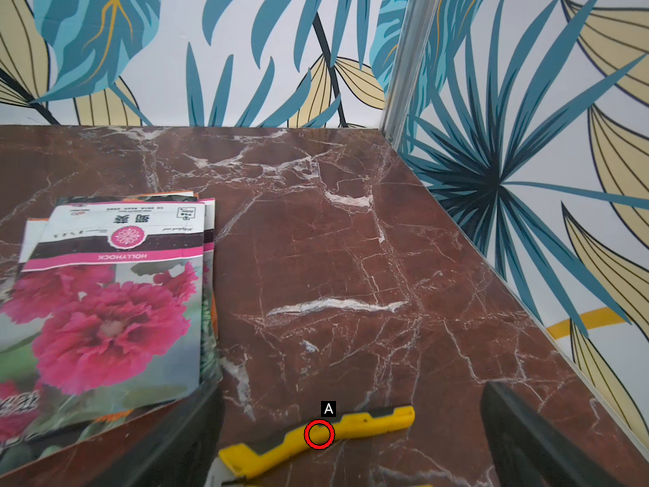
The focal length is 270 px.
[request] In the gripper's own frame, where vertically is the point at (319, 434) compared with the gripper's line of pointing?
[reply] 8.8 centimetres down
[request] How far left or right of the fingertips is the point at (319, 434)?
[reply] 2.1 centimetres to the left
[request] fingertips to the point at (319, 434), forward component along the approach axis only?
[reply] roughly 3.8 centimetres
